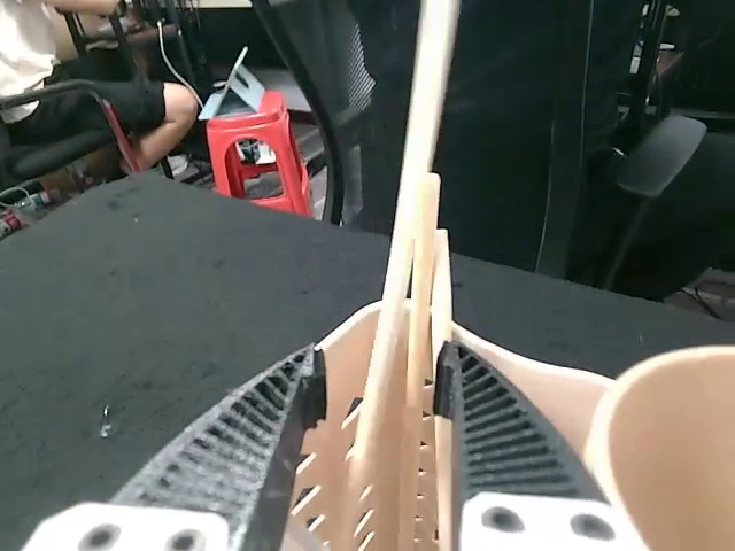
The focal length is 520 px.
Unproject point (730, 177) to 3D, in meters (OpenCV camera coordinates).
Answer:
(0.488, -0.122, 0.687)

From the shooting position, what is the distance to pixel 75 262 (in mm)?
466

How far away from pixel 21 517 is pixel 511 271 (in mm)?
343

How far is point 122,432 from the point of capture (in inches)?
12.24

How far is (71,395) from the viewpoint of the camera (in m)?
0.338

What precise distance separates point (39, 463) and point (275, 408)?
0.273m

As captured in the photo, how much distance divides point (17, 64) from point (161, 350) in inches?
61.31

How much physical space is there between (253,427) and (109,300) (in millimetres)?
368

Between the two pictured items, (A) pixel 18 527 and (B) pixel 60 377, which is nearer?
(A) pixel 18 527

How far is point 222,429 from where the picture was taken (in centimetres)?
9.6

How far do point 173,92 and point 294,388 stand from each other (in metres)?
1.859

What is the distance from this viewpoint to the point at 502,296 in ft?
1.214

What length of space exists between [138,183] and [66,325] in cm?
21.7

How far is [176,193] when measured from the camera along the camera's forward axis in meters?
0.540

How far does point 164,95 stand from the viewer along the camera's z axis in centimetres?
173.0

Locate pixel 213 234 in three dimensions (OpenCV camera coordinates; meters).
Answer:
(-0.134, -0.032, 0.474)

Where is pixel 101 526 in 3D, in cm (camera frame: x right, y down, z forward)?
(-3.6, 3.6, 7.3)

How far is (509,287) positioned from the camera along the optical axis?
376mm

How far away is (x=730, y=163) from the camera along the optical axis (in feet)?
2.266

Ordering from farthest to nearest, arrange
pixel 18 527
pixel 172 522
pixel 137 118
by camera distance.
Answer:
1. pixel 137 118
2. pixel 18 527
3. pixel 172 522

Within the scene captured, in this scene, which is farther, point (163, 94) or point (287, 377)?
point (163, 94)

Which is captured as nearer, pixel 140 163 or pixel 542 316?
pixel 542 316

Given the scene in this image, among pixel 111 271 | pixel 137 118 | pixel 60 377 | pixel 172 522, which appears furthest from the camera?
pixel 137 118
